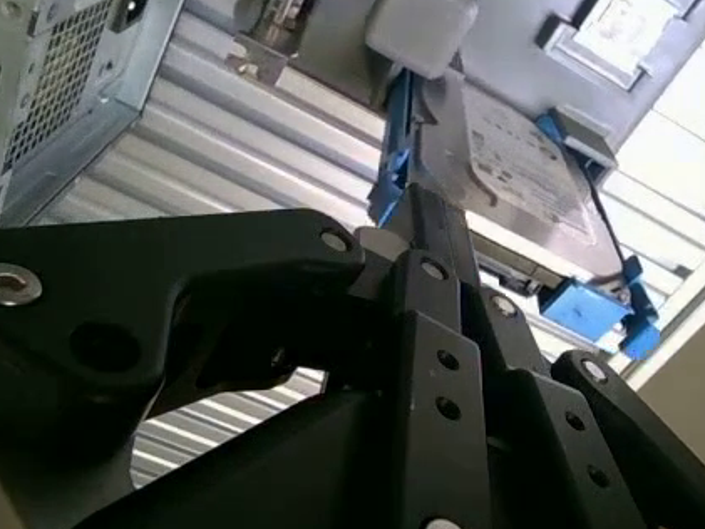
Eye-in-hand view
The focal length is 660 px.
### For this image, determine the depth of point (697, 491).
Approx. 9.1 cm.

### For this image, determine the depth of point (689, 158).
Approx. 36.6 cm.

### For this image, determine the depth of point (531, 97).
Approx. 34.6 cm.

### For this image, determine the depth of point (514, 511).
Approx. 8.1 cm.

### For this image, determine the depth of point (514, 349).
Approx. 11.0 cm.

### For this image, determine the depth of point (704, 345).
Approx. 143.5 cm.

